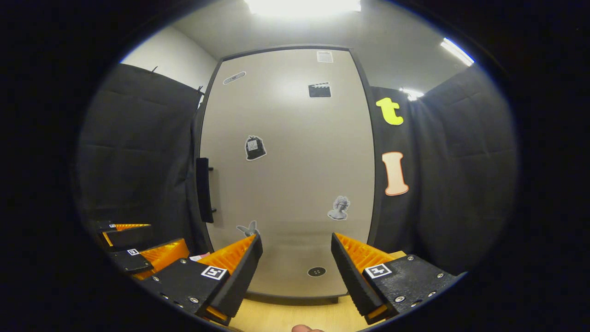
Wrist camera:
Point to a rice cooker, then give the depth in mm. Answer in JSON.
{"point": null, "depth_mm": null}
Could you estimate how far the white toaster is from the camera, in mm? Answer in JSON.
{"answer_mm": null}
